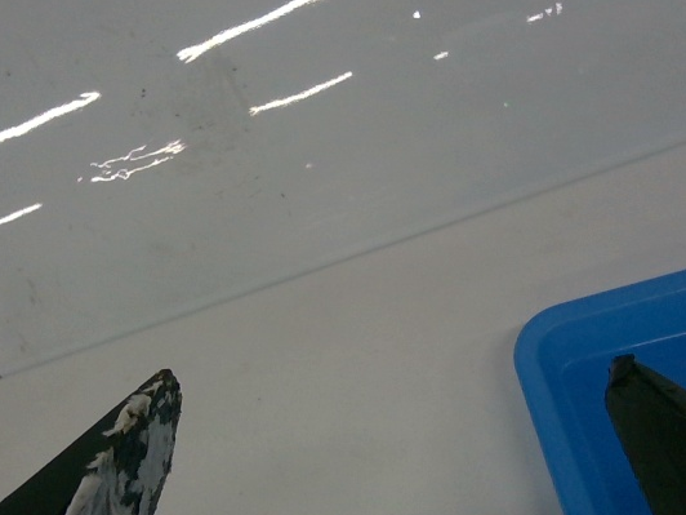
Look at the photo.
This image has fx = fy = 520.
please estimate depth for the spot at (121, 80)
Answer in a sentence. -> The photo places the spot at (121, 80) at a depth of 0.407 m.
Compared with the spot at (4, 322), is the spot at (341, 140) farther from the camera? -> nope
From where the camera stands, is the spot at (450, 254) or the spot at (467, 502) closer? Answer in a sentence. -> Of the spot at (450, 254) and the spot at (467, 502), the shallower in depth is the spot at (467, 502).
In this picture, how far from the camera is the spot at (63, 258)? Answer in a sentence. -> The camera is separated from the spot at (63, 258) by 0.463 m.
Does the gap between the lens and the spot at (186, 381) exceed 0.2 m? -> yep
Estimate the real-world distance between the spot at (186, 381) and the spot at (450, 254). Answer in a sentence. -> Measured point to point, the spot at (186, 381) and the spot at (450, 254) are 0.233 m apart.
